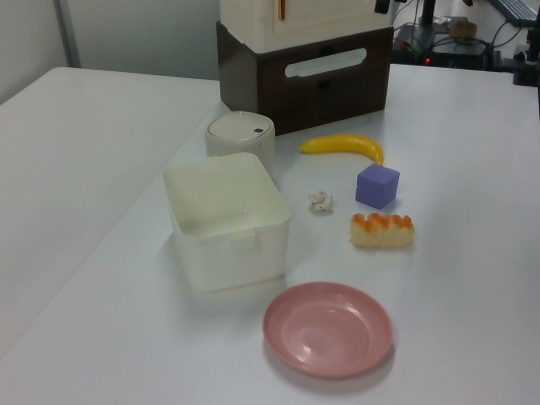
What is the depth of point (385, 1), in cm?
101.9
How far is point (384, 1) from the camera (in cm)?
101.7
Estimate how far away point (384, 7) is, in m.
1.025
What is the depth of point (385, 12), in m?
1.031
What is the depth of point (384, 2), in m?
1.018
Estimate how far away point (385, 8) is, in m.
1.028
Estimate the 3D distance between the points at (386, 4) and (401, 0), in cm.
9.4
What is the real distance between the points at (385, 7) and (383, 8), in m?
0.007
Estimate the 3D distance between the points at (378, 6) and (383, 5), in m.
0.009
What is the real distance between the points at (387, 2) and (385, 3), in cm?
0.4
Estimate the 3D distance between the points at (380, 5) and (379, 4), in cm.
0.3
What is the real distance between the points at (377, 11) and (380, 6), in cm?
1.3
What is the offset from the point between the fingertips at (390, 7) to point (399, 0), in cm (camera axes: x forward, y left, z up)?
2.9, -2.4, 2.3
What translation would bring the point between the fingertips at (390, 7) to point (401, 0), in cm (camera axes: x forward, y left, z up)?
2.7, -2.7, 2.2
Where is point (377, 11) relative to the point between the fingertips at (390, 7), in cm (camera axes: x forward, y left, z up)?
-3.3, 3.1, -1.8
